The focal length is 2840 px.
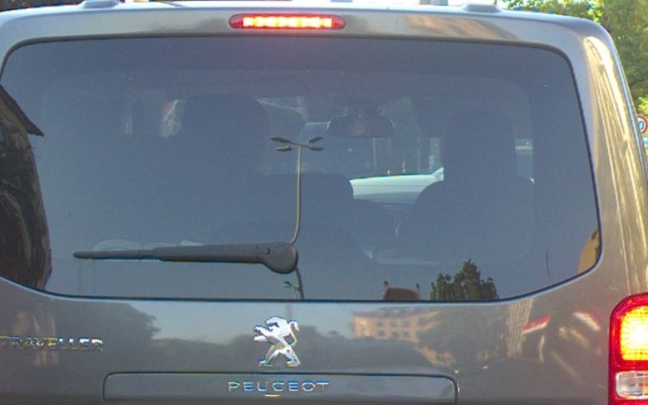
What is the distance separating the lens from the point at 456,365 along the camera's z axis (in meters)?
6.26

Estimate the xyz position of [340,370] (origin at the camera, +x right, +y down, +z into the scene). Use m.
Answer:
(0.04, 0.37, 6.25)

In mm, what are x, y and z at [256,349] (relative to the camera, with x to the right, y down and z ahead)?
(-148, 320, 6267)

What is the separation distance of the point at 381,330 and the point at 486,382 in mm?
255

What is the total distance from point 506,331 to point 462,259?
0.69 ft

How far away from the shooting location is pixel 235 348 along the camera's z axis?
6.27 meters

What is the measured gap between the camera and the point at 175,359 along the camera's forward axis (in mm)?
6258

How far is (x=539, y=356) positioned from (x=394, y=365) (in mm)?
319

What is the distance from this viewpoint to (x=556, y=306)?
6.30m

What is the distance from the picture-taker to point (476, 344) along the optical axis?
6.25m

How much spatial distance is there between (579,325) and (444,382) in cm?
33

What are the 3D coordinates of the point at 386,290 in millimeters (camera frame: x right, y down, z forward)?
(140, 196, 6347)

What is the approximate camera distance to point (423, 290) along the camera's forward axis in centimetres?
624

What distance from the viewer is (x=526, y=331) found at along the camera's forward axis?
624 centimetres

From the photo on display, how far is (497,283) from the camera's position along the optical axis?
247 inches

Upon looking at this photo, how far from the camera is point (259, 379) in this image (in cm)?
625
